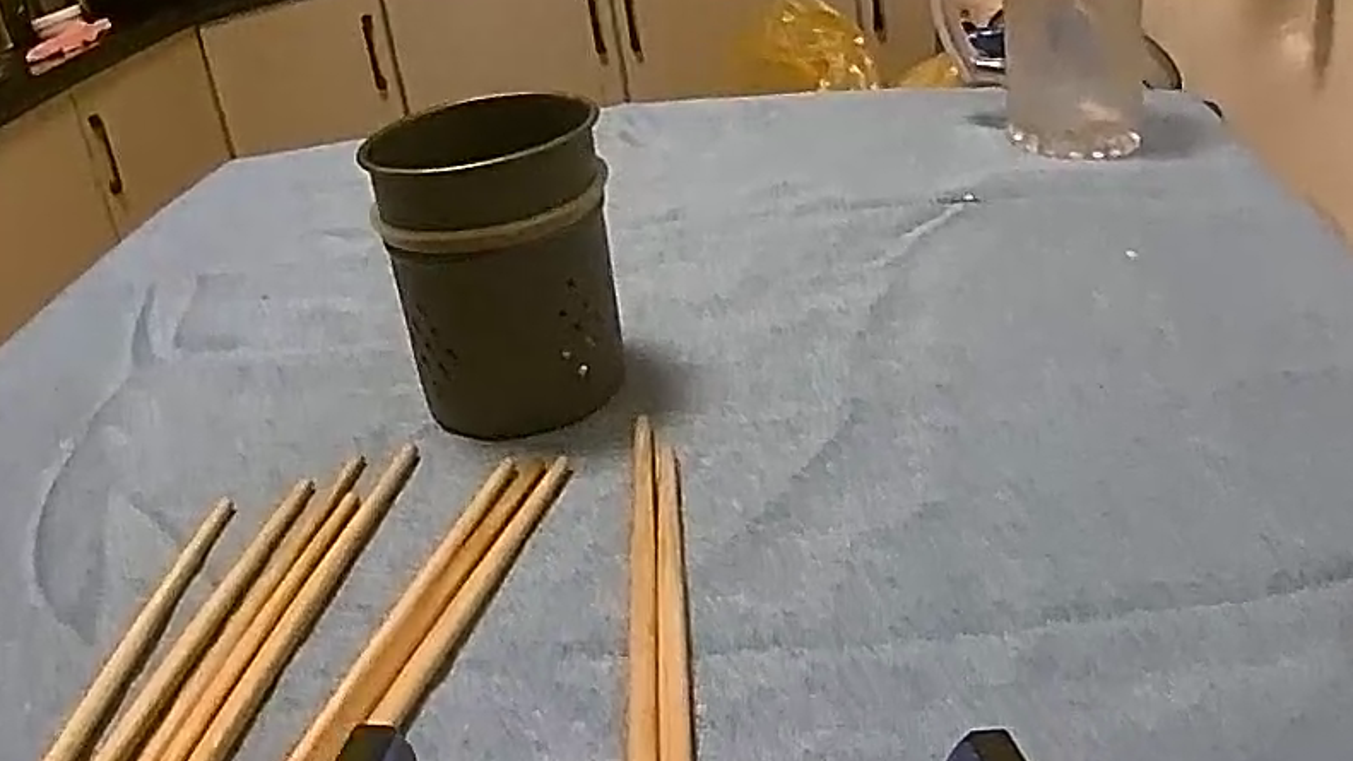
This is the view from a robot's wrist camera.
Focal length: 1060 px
Edge to edge, how wide is the dark holder at x=502, y=284? Tell me briefly.
I'd put it at 7.2 cm.

distance camera the blue tablecloth at x=1040, y=404
Tell me briefly.
It's about 33.3 cm away.

How far are the dark holder at x=502, y=284 and the blue tablecloth at x=1040, y=404 from each other? Tell me briefly.
It comes to 17.9 cm.

